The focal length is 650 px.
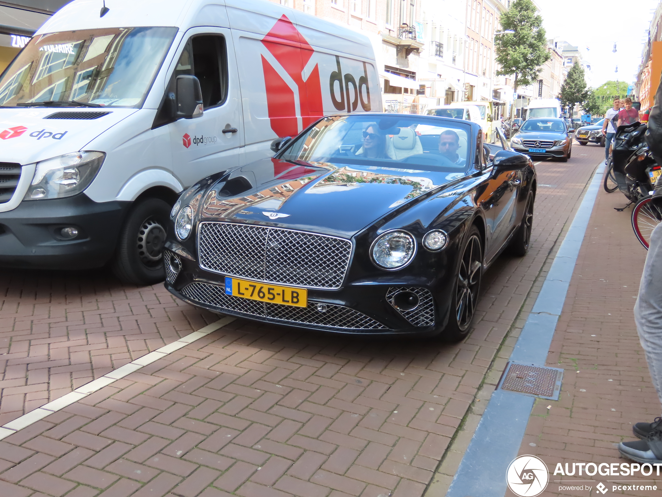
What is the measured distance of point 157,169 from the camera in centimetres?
557

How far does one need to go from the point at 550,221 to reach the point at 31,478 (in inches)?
329

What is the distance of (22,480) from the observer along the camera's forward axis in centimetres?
266

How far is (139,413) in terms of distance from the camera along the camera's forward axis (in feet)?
10.7

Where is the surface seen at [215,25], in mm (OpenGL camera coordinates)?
(-1115, 2158, -6309)

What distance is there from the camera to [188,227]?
4347mm

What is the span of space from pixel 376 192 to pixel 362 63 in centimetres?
583

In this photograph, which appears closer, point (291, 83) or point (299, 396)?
point (299, 396)

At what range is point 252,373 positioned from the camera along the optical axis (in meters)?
3.82

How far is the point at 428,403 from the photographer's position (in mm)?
3516

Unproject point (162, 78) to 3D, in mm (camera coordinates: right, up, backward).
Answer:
(-1452, 1465, -5597)

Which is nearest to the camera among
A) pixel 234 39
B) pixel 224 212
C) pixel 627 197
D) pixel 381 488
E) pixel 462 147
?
pixel 381 488

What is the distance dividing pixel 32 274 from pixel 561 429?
15.6ft

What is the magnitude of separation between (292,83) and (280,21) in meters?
0.70

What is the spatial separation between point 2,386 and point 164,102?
2843 millimetres

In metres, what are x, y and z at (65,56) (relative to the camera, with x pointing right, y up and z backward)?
(-2.45, 1.78, -6.02)

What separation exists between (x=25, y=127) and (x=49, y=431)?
2.90m

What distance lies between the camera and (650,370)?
2859 millimetres

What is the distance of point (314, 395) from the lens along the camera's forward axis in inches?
140

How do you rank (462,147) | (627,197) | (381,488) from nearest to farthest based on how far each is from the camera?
(381,488), (462,147), (627,197)

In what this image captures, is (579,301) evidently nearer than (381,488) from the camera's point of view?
No

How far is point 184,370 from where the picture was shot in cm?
383

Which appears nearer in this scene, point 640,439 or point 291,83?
point 640,439
